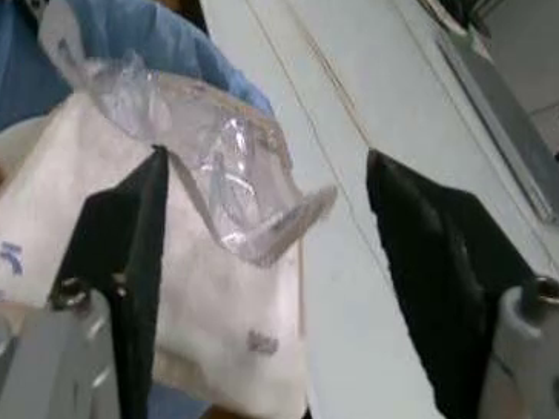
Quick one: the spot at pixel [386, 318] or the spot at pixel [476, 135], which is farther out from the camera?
the spot at pixel [476, 135]

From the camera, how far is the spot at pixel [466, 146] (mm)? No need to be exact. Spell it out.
seven hundred twenty-nine millimetres

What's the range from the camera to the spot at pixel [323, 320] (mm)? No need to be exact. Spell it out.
three hundred fifty-nine millimetres

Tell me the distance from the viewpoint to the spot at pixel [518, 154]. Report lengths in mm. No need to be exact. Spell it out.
seven hundred eighty-five millimetres

